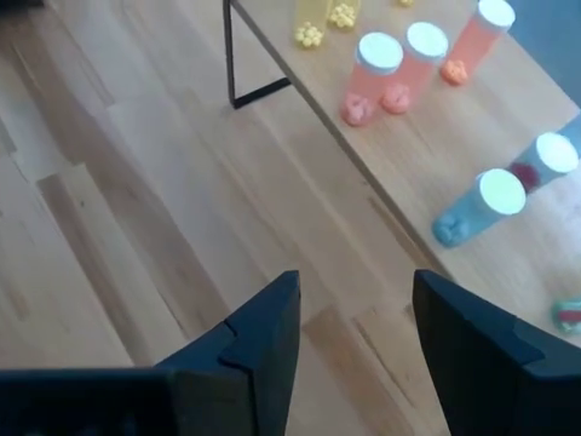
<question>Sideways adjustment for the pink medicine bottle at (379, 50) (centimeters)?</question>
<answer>1.9 cm right, more or less.</answer>
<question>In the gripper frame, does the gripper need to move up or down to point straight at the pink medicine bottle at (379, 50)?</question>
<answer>It's up in the gripper's frame.</answer>
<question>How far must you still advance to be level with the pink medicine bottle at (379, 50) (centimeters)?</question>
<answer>14.6 cm along the approach axis.</answer>
